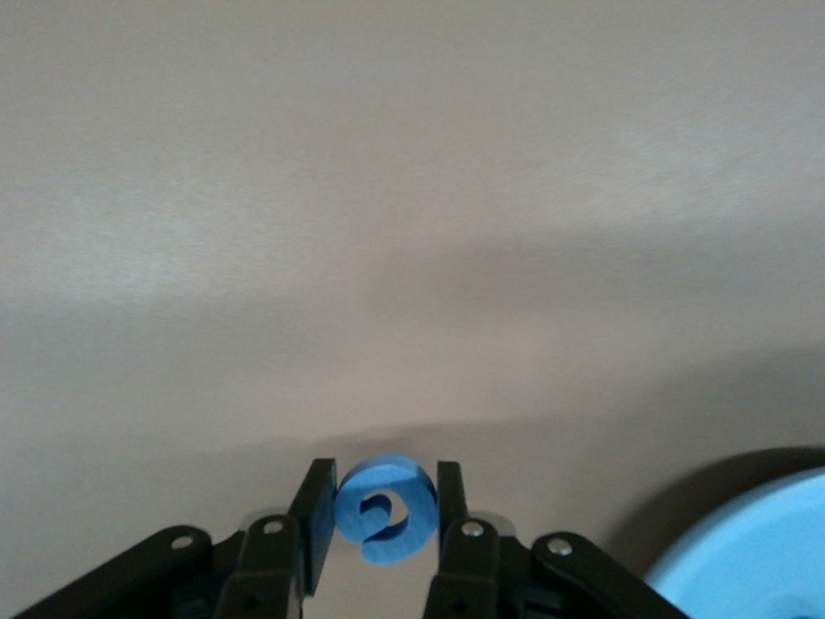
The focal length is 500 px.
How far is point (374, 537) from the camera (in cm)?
14.9
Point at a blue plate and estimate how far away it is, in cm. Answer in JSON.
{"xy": [761, 548], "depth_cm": 18.7}
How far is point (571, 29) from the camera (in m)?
0.17
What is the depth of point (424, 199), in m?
0.18
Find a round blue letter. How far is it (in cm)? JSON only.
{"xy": [387, 513], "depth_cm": 14.6}
